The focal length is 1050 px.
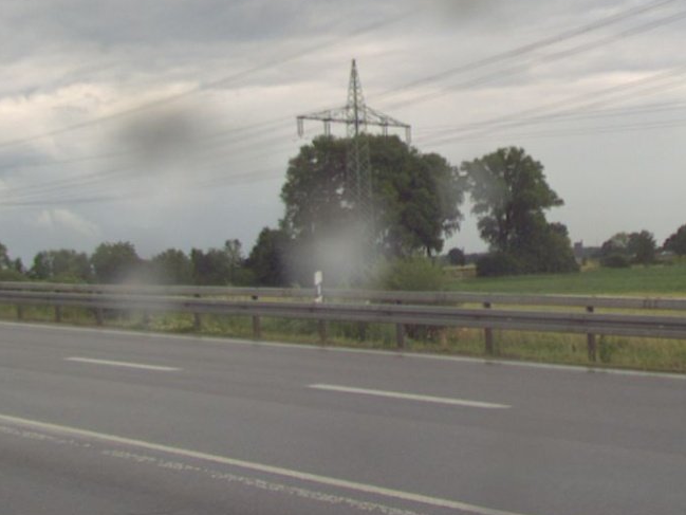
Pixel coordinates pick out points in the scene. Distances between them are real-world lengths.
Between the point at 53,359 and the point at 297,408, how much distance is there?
26.4 feet

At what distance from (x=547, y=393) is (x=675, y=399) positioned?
57.5 inches

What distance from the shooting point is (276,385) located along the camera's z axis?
1311 centimetres

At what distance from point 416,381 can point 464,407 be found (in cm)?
246

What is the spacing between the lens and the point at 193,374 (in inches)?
583

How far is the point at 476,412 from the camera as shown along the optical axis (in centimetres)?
1042

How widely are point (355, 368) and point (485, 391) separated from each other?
320 cm

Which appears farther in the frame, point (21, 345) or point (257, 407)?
point (21, 345)

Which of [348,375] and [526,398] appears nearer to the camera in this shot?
[526,398]

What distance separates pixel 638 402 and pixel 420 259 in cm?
5014

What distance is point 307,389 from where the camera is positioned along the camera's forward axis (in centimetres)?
1265

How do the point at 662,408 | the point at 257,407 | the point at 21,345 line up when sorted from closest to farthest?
the point at 662,408, the point at 257,407, the point at 21,345

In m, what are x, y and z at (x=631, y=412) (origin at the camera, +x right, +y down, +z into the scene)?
(2.90, 1.51, 10.35)

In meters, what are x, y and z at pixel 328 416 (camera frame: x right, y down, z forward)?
(-0.12, 1.51, 10.38)

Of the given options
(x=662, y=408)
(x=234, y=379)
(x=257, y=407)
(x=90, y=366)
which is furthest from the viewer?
(x=90, y=366)

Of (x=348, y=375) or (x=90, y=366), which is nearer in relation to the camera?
(x=348, y=375)

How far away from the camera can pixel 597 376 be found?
14427 millimetres

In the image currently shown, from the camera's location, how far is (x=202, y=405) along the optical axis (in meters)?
11.6

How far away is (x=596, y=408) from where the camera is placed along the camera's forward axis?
1055 cm

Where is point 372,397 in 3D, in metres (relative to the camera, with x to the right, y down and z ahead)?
(0.36, 1.52, 11.84)

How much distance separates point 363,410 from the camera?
1090 centimetres

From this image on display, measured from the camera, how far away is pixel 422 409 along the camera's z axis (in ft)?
35.5

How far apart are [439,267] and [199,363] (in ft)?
148
